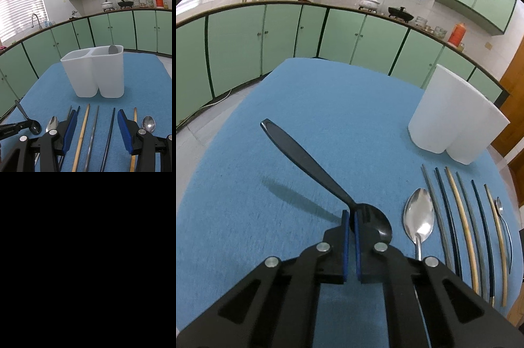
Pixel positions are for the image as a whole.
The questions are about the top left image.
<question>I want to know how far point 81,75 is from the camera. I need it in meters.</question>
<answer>0.25 m, roughly.</answer>
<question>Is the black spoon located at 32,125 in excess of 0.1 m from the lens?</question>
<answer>Yes</answer>
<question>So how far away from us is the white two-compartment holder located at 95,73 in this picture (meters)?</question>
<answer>The white two-compartment holder located at 95,73 sits about 0.24 m away.</answer>
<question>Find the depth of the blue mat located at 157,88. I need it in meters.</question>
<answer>Maybe 0.24 m.</answer>
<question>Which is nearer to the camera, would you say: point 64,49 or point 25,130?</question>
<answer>Point 25,130, I think.</answer>
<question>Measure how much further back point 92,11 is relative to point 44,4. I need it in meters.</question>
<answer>Approximately 0.61 m.</answer>
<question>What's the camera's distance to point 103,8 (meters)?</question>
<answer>It's roughly 1.60 m from the lens.</answer>
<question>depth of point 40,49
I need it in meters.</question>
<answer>It's about 1.34 m away.</answer>
